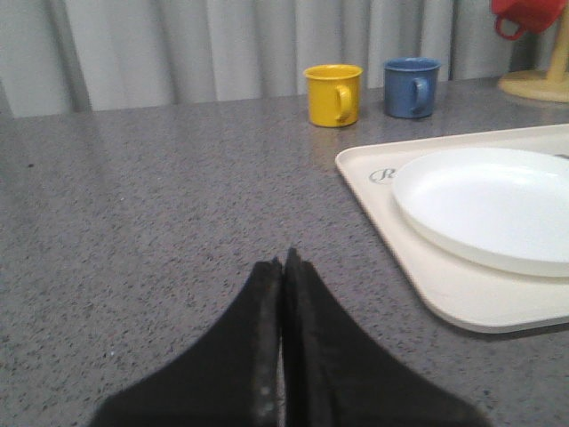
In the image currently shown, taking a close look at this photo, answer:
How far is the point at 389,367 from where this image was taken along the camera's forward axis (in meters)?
0.07

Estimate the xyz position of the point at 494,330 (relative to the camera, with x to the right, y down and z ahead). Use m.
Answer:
(0.119, 0.078, 0.249)

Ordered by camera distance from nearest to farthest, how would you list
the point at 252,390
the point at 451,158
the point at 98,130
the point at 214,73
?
the point at 252,390 < the point at 451,158 < the point at 98,130 < the point at 214,73

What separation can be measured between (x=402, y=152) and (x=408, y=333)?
27.1 centimetres

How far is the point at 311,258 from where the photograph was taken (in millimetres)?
326

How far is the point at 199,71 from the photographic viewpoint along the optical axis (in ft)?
2.39

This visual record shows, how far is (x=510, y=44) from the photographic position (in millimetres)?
775

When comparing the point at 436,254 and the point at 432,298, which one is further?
the point at 436,254

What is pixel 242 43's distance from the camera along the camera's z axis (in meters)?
0.70

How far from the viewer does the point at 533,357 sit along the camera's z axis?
23.6 cm

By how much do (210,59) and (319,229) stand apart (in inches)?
18.18

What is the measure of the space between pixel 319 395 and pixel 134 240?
0.32 metres

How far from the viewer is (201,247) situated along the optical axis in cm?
34.6

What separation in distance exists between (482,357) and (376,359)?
19.9 centimetres

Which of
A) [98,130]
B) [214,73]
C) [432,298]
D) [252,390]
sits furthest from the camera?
[214,73]

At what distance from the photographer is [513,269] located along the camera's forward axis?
291 millimetres

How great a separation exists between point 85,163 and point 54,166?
0.111ft

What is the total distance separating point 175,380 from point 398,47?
2.530ft

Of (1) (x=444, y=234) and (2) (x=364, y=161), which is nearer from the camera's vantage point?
(1) (x=444, y=234)

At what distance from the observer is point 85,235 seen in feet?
1.22

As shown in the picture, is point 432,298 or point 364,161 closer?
point 432,298

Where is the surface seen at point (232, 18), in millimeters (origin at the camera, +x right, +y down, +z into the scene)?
(-82, -273, 683)

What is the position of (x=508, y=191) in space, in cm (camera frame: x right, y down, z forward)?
(20.2, -0.2, 39.8)
